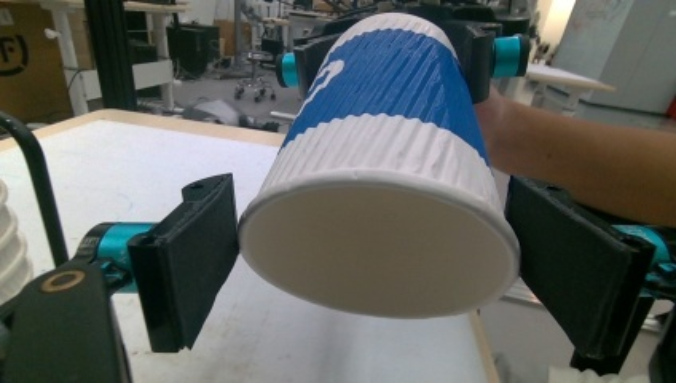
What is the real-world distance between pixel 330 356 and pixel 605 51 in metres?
5.278

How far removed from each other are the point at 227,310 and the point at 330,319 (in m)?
0.070

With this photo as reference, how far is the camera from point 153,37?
99.01 inches

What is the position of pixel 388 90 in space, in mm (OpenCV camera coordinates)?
(15, -30, 102)

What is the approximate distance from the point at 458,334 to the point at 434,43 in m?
0.195

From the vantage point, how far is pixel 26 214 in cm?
29.5

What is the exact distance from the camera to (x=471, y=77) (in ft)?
0.414

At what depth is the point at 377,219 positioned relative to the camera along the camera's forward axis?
0.298 ft

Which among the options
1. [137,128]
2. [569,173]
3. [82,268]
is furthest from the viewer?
[137,128]

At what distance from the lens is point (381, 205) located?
8.7 centimetres

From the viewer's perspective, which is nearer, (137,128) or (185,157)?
(185,157)

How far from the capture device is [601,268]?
0.222 ft

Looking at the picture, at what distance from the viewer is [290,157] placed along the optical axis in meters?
0.095

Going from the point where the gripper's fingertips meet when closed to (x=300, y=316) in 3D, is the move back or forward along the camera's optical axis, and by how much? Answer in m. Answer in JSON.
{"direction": "forward", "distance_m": 0.120}

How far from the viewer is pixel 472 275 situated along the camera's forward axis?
101 millimetres

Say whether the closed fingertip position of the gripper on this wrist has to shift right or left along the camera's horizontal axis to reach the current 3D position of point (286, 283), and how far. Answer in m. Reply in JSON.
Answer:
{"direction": "left", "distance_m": 0.027}

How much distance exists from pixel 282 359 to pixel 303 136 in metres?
0.157

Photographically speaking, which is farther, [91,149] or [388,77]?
[91,149]

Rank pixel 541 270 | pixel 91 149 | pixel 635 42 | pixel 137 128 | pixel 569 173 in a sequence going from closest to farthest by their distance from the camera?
pixel 541 270
pixel 569 173
pixel 91 149
pixel 137 128
pixel 635 42

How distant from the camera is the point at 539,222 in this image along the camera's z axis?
86 millimetres

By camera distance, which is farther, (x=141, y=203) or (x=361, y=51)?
(x=141, y=203)

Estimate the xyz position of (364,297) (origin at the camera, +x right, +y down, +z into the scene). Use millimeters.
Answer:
(9, 36, 117)

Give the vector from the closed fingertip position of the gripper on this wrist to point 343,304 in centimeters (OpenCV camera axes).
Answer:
(-0.8, 3.2, 0.8)

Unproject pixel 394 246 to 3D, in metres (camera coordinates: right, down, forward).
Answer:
(0.016, 0.015, 0.097)

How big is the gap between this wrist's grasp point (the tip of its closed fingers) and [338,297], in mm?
31

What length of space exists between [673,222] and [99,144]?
0.621 m

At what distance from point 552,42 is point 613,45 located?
661 mm
